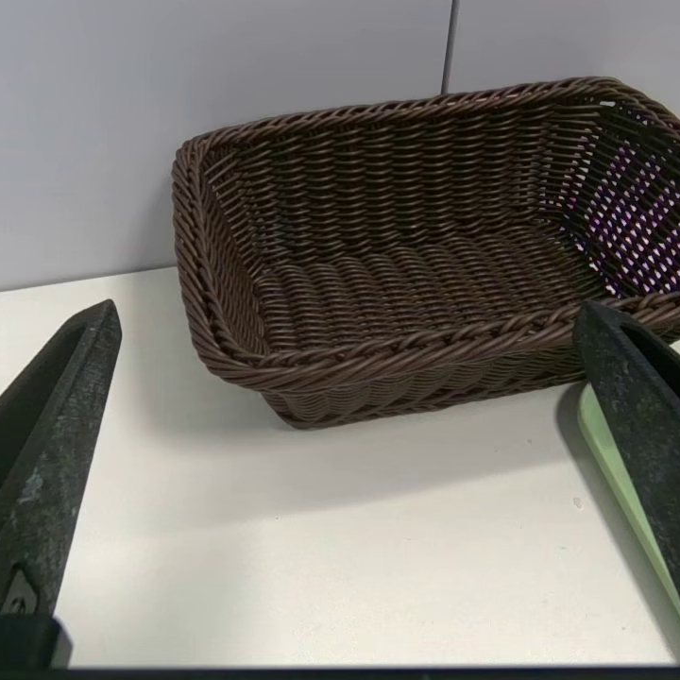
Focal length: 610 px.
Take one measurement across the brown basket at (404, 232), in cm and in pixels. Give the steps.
Actual size: about 19.0 cm
Edge pixels: (467, 93), (513, 392)
Apparent size = sqrt((513 - 467)^2 + (392 - 93)^2) = 303 px
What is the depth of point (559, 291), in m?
0.399
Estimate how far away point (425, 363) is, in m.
0.257
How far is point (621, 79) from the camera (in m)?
0.400
